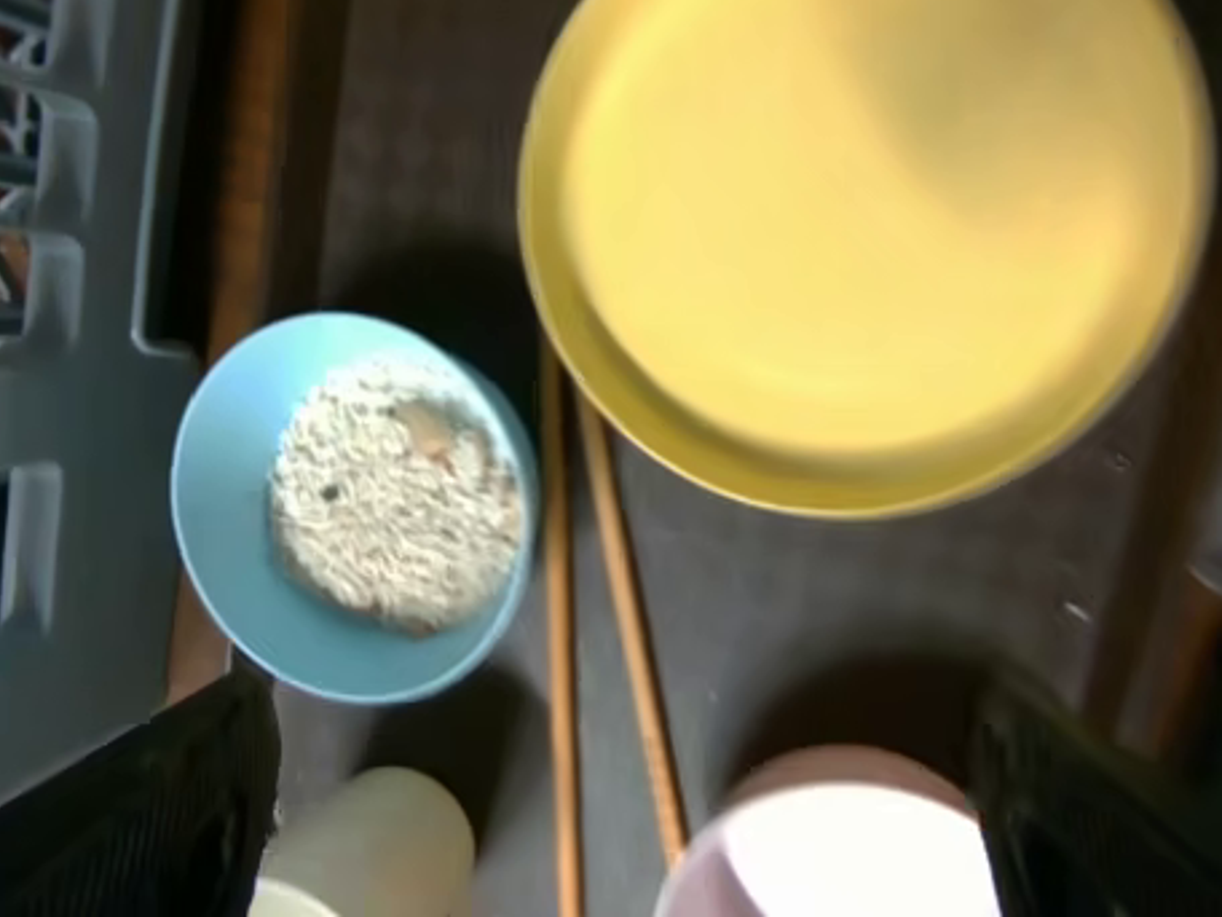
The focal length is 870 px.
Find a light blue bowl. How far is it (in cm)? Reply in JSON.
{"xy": [328, 650], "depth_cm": 28.4}
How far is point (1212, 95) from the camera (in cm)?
23.8
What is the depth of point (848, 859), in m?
0.277
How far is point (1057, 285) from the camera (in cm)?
25.0
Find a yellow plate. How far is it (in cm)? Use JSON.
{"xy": [869, 154], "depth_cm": 25.8}
